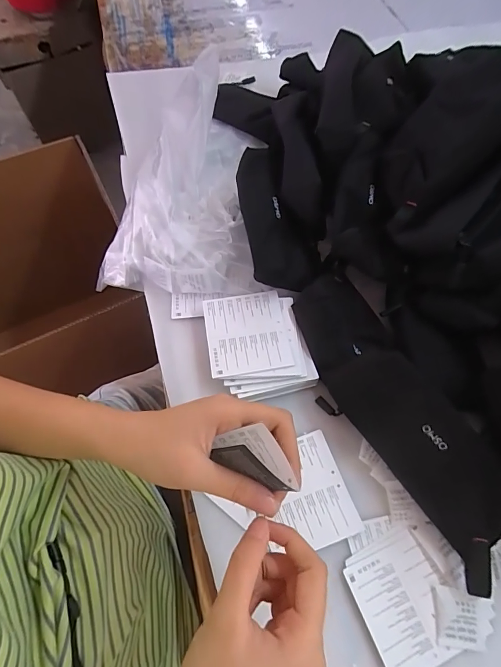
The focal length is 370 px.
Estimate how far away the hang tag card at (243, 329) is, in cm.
41.8
